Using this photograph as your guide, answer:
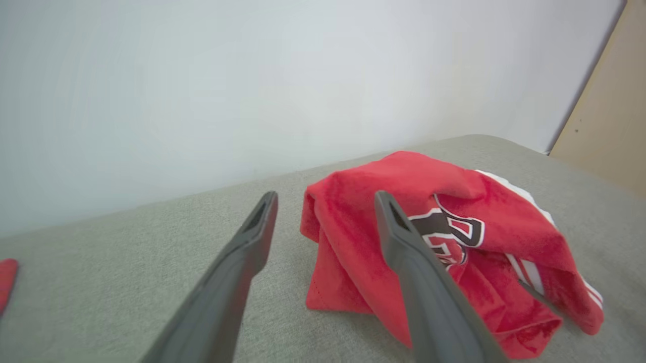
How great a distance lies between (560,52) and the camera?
2.737 feet

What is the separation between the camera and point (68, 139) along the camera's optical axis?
339 millimetres

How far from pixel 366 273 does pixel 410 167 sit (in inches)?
3.06

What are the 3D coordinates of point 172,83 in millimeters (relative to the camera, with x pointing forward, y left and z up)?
(373, 228, 139)

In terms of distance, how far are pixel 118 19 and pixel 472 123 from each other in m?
0.878

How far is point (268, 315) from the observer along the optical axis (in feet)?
0.576

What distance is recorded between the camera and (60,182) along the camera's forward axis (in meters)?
0.355

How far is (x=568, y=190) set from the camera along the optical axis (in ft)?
1.317

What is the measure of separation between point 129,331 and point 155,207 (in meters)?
0.155

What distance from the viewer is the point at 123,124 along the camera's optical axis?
365mm

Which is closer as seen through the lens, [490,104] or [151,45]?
[151,45]

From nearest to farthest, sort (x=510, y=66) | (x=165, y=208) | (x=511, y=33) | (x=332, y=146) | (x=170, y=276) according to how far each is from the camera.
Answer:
(x=170, y=276)
(x=165, y=208)
(x=332, y=146)
(x=511, y=33)
(x=510, y=66)

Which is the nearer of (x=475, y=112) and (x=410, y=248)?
(x=410, y=248)

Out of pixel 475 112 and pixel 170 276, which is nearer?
pixel 170 276

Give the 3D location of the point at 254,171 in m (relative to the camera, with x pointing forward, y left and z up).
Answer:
(0.501, 0.135, 0.006)

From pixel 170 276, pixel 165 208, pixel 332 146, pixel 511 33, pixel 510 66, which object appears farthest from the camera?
pixel 510 66

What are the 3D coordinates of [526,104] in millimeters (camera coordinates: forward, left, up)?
(885, -757, 261)

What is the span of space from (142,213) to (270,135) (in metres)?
0.265

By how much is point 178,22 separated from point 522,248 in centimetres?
47.0

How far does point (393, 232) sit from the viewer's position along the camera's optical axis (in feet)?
0.264

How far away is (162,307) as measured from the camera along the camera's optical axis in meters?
0.174

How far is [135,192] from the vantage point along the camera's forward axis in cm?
41.1

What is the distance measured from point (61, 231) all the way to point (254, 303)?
218 mm
